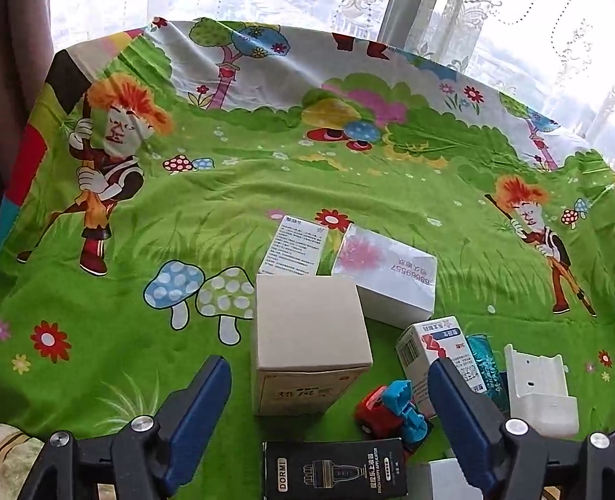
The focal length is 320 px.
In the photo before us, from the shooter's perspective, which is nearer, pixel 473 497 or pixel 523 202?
pixel 473 497

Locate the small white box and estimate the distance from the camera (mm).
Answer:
(443,483), 139 mm

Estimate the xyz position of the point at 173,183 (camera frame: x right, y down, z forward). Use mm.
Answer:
(-146, -74, 324)

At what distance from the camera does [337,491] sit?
5.40 inches

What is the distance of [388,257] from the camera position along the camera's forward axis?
0.862 feet

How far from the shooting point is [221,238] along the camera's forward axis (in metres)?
0.290

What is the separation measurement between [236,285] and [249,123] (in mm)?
264

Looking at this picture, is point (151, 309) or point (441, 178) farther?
point (441, 178)

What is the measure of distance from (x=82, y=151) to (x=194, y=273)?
0.192 m

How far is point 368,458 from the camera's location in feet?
0.499

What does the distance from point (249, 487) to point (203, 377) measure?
12.4 centimetres

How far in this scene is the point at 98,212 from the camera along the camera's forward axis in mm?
255

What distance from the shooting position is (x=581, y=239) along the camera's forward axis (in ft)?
1.211

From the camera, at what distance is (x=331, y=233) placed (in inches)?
12.48

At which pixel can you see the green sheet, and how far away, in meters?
(125, 237), 0.264 meters

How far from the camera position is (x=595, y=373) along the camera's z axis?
0.248 metres

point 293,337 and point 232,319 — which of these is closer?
point 293,337

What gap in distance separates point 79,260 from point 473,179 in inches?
20.34

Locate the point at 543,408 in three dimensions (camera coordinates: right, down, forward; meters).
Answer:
(0.162, 0.106, 0.155)
